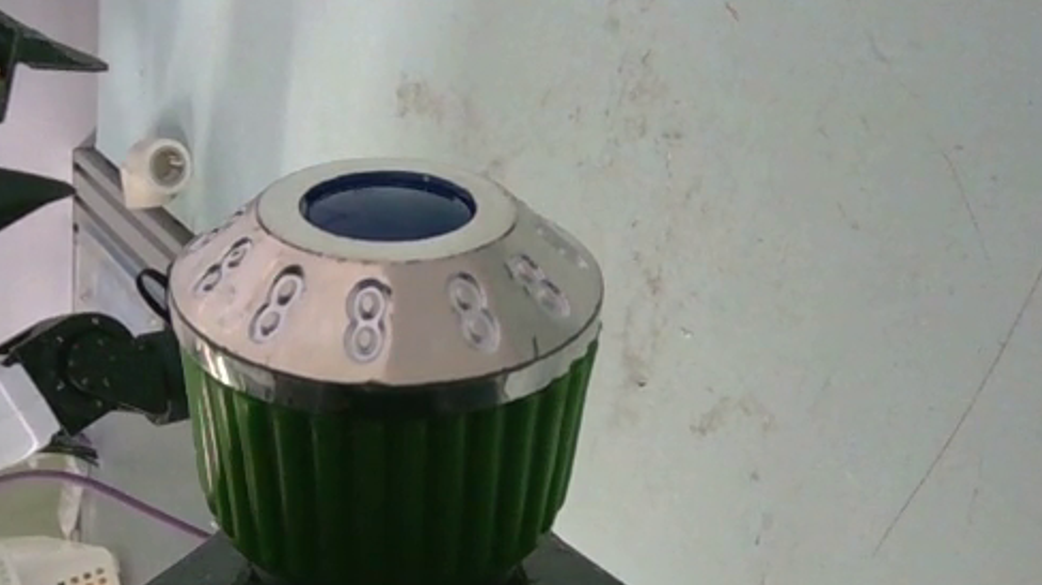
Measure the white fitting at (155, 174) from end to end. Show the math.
Physical span ≈ 5.1 cm
Endpoints: (155, 137), (155, 206)
Apparent span = 206 − 137 = 69 px
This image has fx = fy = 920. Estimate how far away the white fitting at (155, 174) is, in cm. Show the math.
Depth = focal length × physical span ÷ apparent span = 920 × 5.1 ÷ 69 = 68.0 cm
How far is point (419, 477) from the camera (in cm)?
7.0
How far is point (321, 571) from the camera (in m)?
0.078
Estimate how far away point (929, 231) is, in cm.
27.7
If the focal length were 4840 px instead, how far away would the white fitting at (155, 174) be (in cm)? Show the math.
Depth = focal length × physical span ÷ apparent span = 4840 × 5.1 ÷ 69 = 357.7 cm
